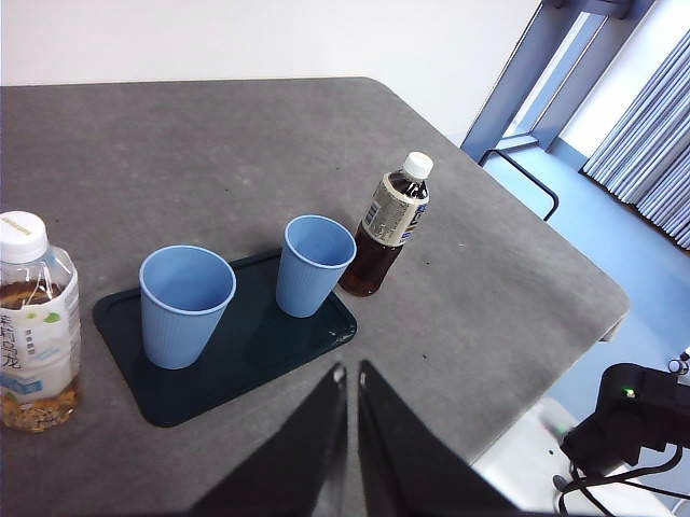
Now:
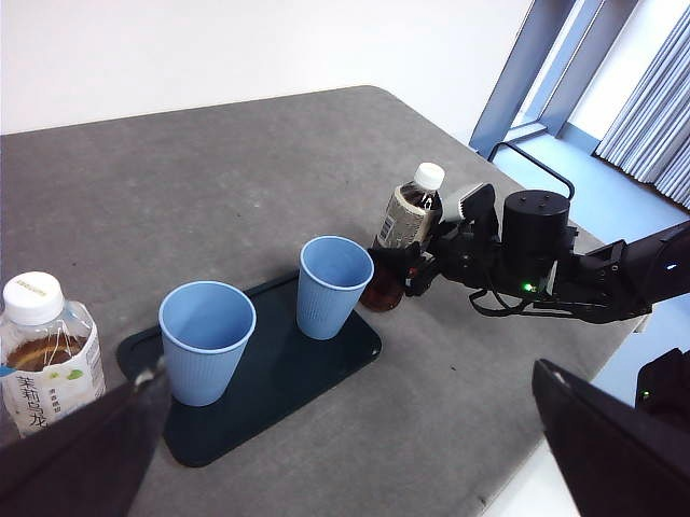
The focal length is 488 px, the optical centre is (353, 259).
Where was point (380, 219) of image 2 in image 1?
[366, 205]
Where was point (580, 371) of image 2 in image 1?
[546, 370]
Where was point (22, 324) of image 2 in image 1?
[4, 261]
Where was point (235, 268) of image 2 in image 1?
[219, 240]
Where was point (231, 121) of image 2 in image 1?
[227, 97]
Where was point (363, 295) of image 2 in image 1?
[343, 277]
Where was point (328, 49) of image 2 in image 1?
[330, 36]
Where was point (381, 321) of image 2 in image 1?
[358, 305]
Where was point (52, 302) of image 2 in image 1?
[35, 241]
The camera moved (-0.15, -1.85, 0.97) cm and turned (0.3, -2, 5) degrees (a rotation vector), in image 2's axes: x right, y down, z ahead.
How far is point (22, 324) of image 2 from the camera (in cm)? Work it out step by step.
Match in image 1: (4, 261)
Lens distortion: small
Corrected for the turn = (4, 261) rotated by (-0.3, 2, -5) degrees = (31, 292)
Shift in y = 292 − 324 = -32 px
Pixels from centre = 292 − 259 = 33 px
Depth = (focal length × move down − pixels from centre × move ahead) / shift = (488 × (-1.85) − 33 × 0.97) / (-32) = (-902.8 − 32.01) / (-32) = -934.81 / (-32) = 29.2 cm
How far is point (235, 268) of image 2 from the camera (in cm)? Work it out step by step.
Match in image 1: (219, 240)
Lens distortion: small
Corrected for the turn = (219, 240) rotated by (-0.3, 2, -5) degrees = (236, 254)
Shift in y = 254 − 268 = -14 px
Pixels from centre = 254 − 259 = -5 px
Depth = (focal length × move down − pixels from centre × move ahead) / shift = (488 × (-1.85) − (-5) × 0.97) / (-14) = (-902.8 − (-4.85)) / (-14) = -897.95 / (-14) = 64.1 cm
